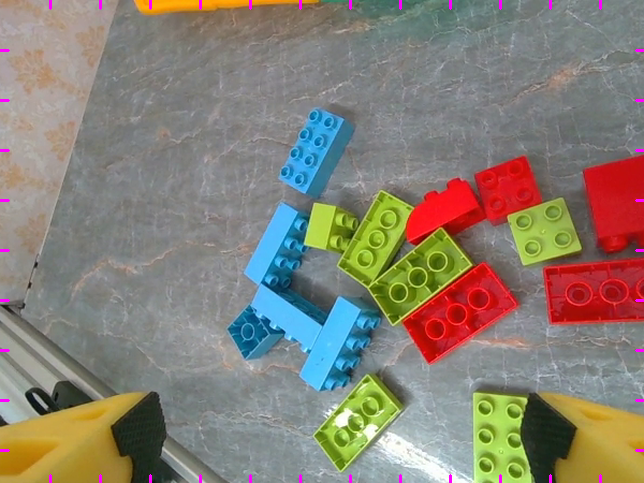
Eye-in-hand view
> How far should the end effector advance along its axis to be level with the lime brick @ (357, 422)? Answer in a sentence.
Along where the gripper points, the separation between its tips and the lime brick @ (357, 422) is 14.1 centimeters.
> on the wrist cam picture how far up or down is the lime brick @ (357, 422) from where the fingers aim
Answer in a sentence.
Relative to where the jaws point in the wrist view, the lime brick @ (357, 422) is 15.9 centimeters down.
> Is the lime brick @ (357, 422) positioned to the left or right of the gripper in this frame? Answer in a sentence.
To grasp the lime brick @ (357, 422), the jaws have to slide right.
